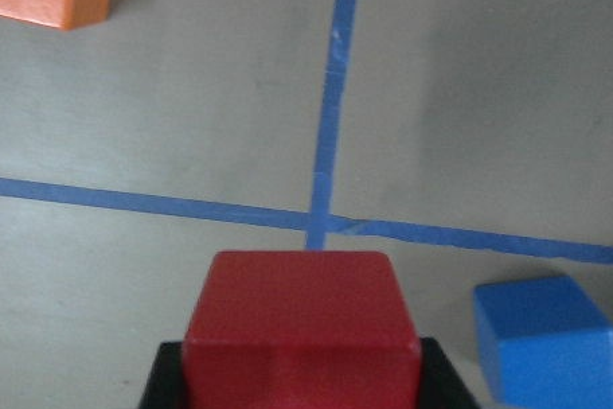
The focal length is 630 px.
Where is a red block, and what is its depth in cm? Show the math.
Position in the image: (303, 350)
Edges: (184, 361), (420, 361)
Apparent size = 420 − 184 = 236 px
Actual size ≈ 5.0 cm
Distance = focal length × actual size / apparent size = 630 × 5.0 / 236 = 13.3 cm
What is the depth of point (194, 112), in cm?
30.9
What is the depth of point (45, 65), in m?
0.309
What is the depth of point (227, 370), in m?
0.134
